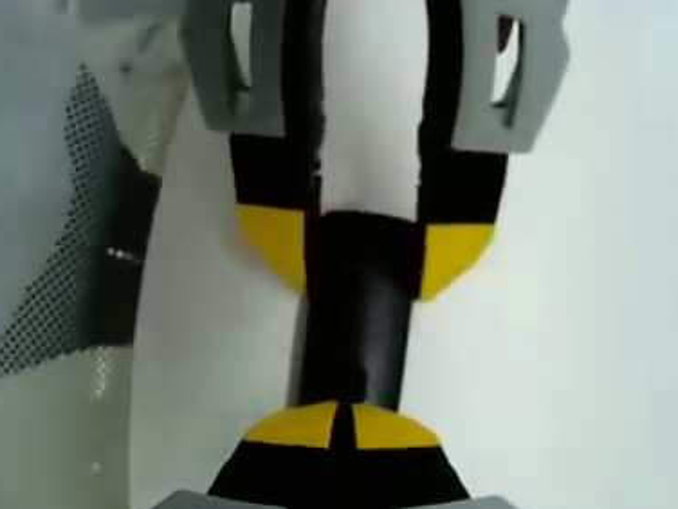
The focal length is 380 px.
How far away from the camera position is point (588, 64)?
170mm

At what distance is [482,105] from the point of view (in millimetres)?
80

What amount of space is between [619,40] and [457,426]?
25.4 cm

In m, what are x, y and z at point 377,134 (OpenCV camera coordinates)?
(0.018, -0.054, 0.165)

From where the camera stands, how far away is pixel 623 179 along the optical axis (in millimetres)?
161

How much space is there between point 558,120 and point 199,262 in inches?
7.43

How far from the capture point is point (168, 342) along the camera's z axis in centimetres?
15.3

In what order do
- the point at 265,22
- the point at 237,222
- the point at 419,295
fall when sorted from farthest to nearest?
1. the point at 237,222
2. the point at 419,295
3. the point at 265,22

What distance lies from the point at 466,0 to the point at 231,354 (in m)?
0.148

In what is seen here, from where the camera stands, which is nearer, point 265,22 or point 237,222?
point 265,22

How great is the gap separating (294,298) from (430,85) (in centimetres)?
9.9

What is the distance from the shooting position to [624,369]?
15.0 centimetres

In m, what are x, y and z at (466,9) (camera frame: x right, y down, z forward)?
(0.027, -0.050, 0.064)

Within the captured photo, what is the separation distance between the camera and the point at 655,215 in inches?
6.22

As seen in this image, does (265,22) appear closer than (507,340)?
Yes

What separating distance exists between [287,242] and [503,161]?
0.070 meters

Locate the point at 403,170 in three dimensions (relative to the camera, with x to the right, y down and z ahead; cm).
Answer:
(2.8, -3.6, 16.3)

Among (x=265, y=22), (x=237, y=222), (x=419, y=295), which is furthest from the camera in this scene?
(x=237, y=222)

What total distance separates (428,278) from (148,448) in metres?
0.148

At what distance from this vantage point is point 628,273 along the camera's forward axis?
0.155 metres

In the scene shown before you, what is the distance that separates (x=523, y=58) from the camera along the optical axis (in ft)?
0.228

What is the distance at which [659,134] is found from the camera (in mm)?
164

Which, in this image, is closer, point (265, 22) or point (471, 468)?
point (265, 22)
